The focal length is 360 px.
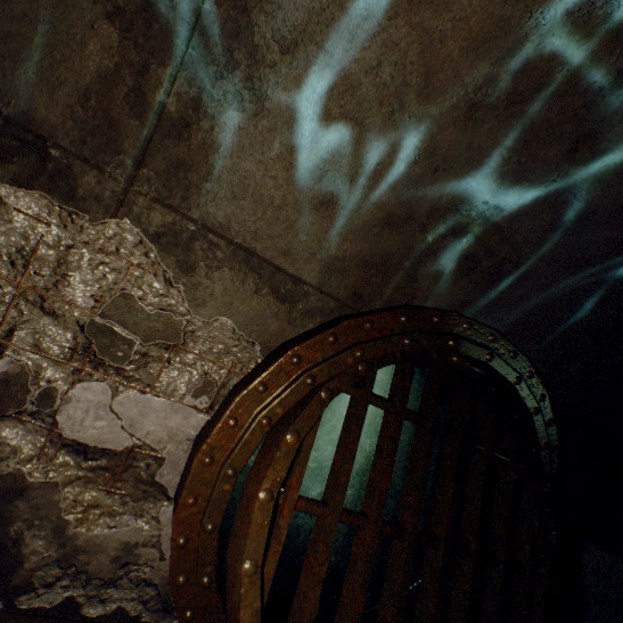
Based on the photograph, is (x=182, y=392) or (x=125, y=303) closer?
(x=125, y=303)

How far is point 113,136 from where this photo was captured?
1.83 meters

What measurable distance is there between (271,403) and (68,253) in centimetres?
135

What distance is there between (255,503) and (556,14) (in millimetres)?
2508

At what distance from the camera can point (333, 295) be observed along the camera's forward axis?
235cm

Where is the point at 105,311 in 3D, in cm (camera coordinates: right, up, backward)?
(-114, 0, -207)

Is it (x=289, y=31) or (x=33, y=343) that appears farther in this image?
(x=33, y=343)

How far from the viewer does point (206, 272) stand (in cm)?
215

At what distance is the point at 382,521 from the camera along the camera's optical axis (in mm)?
2251

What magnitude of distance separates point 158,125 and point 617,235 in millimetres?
2627

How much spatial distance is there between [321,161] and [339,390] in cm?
131

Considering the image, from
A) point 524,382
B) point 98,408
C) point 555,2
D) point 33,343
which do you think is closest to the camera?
point 555,2

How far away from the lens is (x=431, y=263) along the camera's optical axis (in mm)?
2317

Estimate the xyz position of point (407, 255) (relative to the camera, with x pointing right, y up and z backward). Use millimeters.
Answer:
(606, 351, -2278)

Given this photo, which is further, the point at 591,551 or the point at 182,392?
the point at 591,551

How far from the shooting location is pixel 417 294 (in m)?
2.43

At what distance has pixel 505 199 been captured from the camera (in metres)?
2.04

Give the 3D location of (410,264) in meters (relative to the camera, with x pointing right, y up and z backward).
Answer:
(0.64, 0.30, -2.31)

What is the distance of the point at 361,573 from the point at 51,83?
296cm

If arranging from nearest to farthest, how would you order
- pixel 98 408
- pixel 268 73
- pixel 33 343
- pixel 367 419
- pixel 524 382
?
pixel 268 73 < pixel 33 343 < pixel 98 408 < pixel 524 382 < pixel 367 419

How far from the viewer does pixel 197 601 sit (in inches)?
88.6

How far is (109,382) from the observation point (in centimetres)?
214

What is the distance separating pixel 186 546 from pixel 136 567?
0.50 metres
